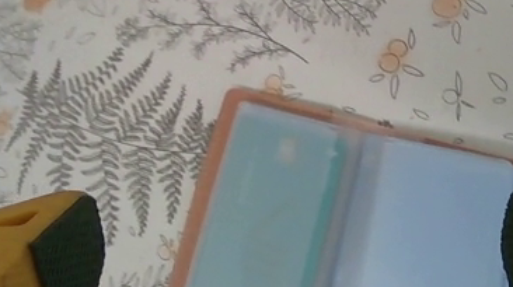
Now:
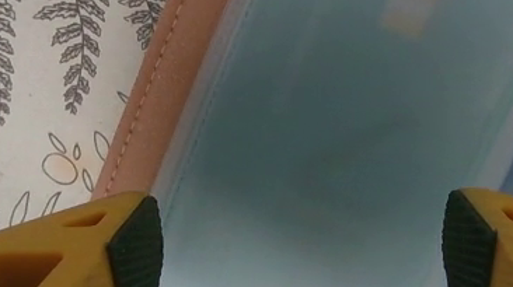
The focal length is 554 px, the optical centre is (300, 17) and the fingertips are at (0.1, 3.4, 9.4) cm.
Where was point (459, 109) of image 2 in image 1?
[311, 193]
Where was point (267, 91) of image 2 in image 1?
[235, 197]
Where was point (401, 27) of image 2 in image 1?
[284, 159]
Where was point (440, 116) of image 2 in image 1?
[304, 197]
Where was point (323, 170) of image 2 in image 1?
[259, 230]
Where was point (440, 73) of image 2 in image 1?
[301, 177]
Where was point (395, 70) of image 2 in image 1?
[283, 178]
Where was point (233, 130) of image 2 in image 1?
[223, 216]
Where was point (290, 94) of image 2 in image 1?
[244, 197]
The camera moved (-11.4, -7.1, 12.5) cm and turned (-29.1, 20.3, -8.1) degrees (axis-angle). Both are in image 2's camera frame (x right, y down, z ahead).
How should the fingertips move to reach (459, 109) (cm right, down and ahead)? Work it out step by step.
Same point in image 1: (311, 193)
Lens distortion: small
Without the rotation = (311, 193) rotated by (29.1, -20.3, 8.1) degrees = (101, -111)
Disparity in x = 101 − 459 = -358 px
Pixels from centre = 101 − 300 = -199 px
Depth = (focal length × move right − pixels from centre × move ahead) / disparity = (554 × (-11.4) − (-199) × 12.5) / (-358) = (-6315.6 − (-2487.5)) / (-358) = -3828.1 / (-358) = 10.7 cm
Right of the camera = (x − centre x) × depth / focal length = (459 − 300) × 10.7 / 554 = 3.1 cm
Down from the camera = (y − centre y) × depth / focal length = (109 − 17) × 10.7 / 554 = 1.8 cm
From the fingertips = (right, down, depth) − fingertips = (3.1, 1.8, 10.7) − (0.1, 3.4, 9.4) = (3.0, -1.6, 1.3) cm
If I closed now, would that point be between the fingertips? no
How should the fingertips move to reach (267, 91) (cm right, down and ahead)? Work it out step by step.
Same point in image 1: (235, 197)
Lens distortion: small
Without the rotation = (235, 197) rotated by (29.1, -20.3, 8.1) degrees = (12, -117)
Disparity in x = 12 − 267 = -255 px
Pixels from centre = 12 − 300 = -288 px
Depth = (focal length × move right − pixels from centre × move ahead) / disparity = (554 × (-11.4) − (-288) × 12.5) / (-255) = (-6315.6 − (-3600)) / (-255) = -2715.6 / (-255) = 10.6 cm
Right of the camera = (x − centre x) × depth / focal length = (267 − 300) × 10.6 / 554 = -0.6 cm
Down from the camera = (y − centre y) × depth / focal length = (91 − 17) × 10.6 / 554 = 1.4 cm
From the fingertips = (right, down, depth) − fingertips = (-0.6, 1.4, 10.6) − (0.1, 3.4, 9.4) = (-0.7, -2.0, 1.2) cm
If I closed now, would that point be between the fingertips? no
